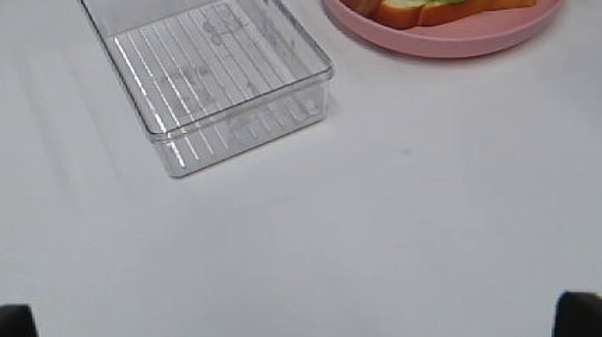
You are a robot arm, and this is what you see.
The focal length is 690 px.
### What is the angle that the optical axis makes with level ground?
50 deg

